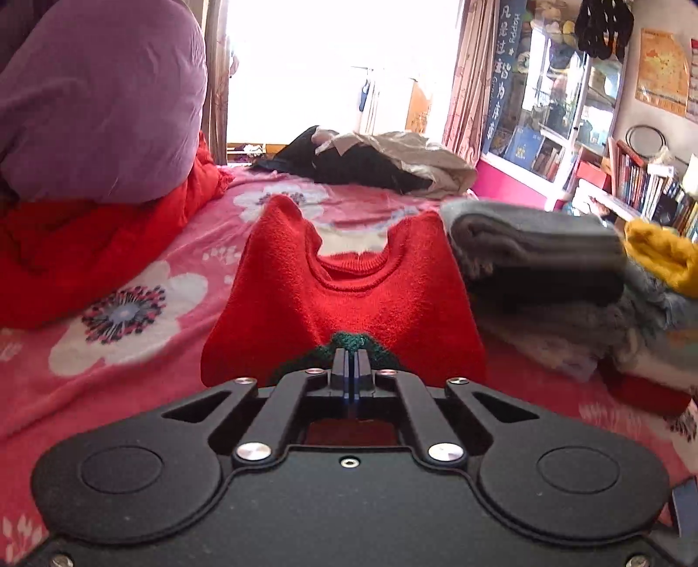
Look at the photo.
the depth at the spot at <354, 121>? A rough figure will do. -> Roughly 115 in.
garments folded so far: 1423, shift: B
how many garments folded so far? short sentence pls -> 1423 garments have been folded so far.
Estimate depth: the spot at <496, 341>. A rough figure will do. -> Roughly 15 in.
How far away does the pink flowered blanket seen at <131, 314> sit from the point where this was shot? A rough figure will do. -> Roughly 13 in.
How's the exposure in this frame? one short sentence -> The window is blown out to white, but the rest of the room is lit well enough to see.
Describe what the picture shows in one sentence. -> A black two-fingered gripper points at a red knit garment on a pink floral bedspread, with piled clothes around it, a bright window behind and bookshelves on the right.
Estimate how far from the lens the spot at <364, 153> is. A rough figure will do. -> Roughly 32 in.
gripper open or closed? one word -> Closed
